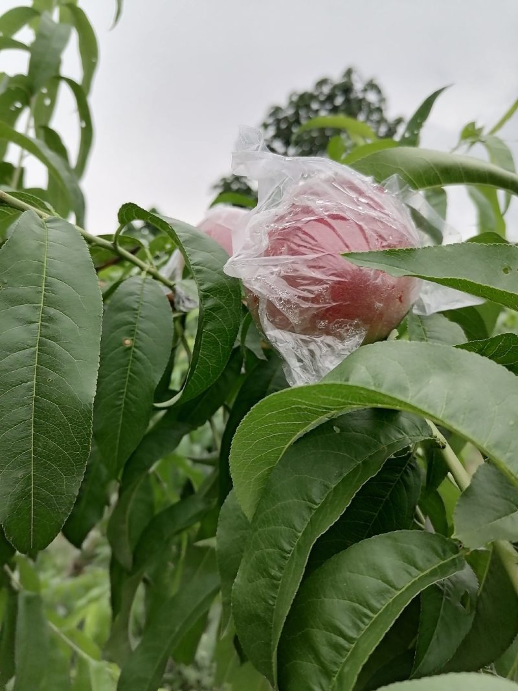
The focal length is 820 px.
Operator: Estimate the real-world distance between the surface at (17, 455) and the green leaf at pixel (307, 517). Roughly is fine.
Robot: Best guess: 5 inches.
Operator: So how far away from us is the green leaf at pixel (307, 517) in this picture? Roughly is fine.
Robot: I'd say 13 inches.
Operator: How far into the scene is the surface at (359, 287), counting from the camera? Roughly is fine.
Robot: 15 inches from the camera.
Operator: For my depth test, please say which of the surface at (295, 176) and the surface at (17, 455) is the farther object.
Robot: Farther: the surface at (295, 176)
Operator: depth of the surface at (128, 351)
Roughly is fine.
Robot: Somewhere near 17 inches.
